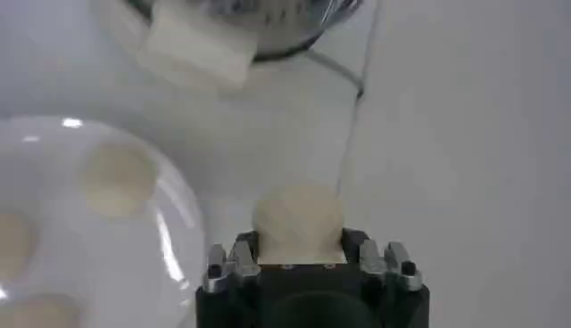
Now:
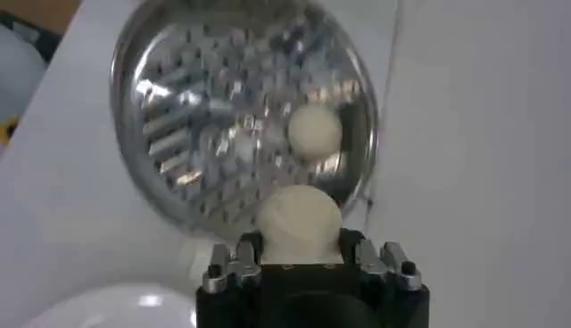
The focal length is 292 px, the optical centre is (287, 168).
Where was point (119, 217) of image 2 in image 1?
[68, 56]
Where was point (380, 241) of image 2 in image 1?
[368, 134]
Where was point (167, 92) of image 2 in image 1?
out of view
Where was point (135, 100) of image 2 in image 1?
out of view
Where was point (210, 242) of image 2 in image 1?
[179, 105]
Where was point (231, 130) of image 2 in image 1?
out of view
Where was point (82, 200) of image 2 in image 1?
[16, 23]
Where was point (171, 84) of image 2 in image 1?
out of view
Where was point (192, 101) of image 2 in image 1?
out of view
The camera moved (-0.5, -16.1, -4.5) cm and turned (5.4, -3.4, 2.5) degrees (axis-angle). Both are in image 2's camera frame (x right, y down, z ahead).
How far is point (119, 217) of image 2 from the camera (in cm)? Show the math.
Same point in image 1: (68, 56)
Lens distortion: small
Without the rotation = (68, 56) rotated by (-5.4, 3.4, -2.5) degrees = (96, 99)
Parallax in y = 99 - 217 = -118 px
Pixels from centre = 99 - 168 = -69 px
Depth = (focal length * move down - pixels from centre * move ahead) / parallax = (292 * (-16.1) - (-69) * (-4.5)) / (-118) = (-4701.2 - 310.5) / (-118) = -5011.7 / (-118) = 42.5 cm
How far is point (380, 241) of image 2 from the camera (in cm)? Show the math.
Same point in image 1: (368, 134)
Lens distortion: small
Without the rotation = (368, 134) rotated by (-5.4, 3.4, -2.5) degrees = (385, 157)
Parallax in y = 157 - 241 = -84 px
Pixels from centre = 157 - 168 = -11 px
Depth = (focal length * move down - pixels from centre * move ahead) / parallax = (292 * (-16.1) - (-11) * (-4.5)) / (-84) = (-4701.2 - 49.5) / (-84) = -4750.7 / (-84) = 56.6 cm
